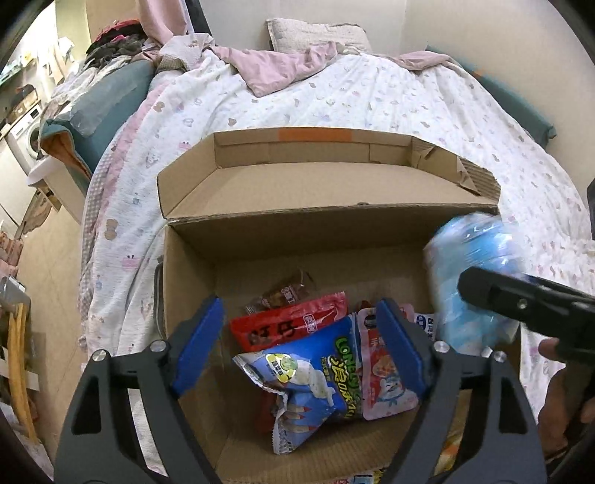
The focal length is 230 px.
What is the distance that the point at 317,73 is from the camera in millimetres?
583

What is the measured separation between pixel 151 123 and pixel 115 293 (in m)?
0.272

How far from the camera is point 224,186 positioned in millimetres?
188

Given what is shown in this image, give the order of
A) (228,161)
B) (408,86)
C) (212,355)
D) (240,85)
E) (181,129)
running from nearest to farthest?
(212,355)
(228,161)
(181,129)
(240,85)
(408,86)

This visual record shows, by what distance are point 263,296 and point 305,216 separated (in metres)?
0.105

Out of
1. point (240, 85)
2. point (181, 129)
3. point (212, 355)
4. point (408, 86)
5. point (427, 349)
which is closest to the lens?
point (427, 349)

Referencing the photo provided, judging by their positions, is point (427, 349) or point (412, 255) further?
point (412, 255)

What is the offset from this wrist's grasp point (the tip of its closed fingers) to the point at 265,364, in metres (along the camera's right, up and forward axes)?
(-0.022, -0.047, 0.003)

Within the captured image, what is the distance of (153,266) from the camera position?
0.247m

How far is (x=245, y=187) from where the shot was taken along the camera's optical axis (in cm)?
18.5

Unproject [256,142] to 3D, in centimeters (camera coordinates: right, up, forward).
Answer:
(-5.5, 12.5, 27.4)

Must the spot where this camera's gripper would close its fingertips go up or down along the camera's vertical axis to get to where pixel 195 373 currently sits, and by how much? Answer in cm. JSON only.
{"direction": "down", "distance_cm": 1.8}

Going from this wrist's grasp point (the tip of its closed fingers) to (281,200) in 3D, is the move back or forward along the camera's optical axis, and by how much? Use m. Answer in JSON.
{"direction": "forward", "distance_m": 0.020}

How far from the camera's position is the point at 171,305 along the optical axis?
11.6 cm

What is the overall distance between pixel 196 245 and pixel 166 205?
4.3 centimetres

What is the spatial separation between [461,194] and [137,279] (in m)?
0.378

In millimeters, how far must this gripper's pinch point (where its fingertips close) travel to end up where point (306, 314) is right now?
73

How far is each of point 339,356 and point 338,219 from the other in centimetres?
10.4

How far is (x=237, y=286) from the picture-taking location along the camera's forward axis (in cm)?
21.7

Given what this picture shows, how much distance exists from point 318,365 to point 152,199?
0.301m

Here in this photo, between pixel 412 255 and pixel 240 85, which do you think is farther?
pixel 240 85

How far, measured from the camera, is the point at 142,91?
0.388 meters

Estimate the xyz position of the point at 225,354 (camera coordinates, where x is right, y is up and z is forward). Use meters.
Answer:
(-0.071, -0.111, 0.193)

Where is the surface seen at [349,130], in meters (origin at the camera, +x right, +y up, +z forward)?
(0.069, 0.149, 0.287)

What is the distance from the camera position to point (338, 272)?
23.0cm

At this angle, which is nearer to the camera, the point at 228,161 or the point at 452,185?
the point at 452,185

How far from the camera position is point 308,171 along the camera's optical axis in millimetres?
238
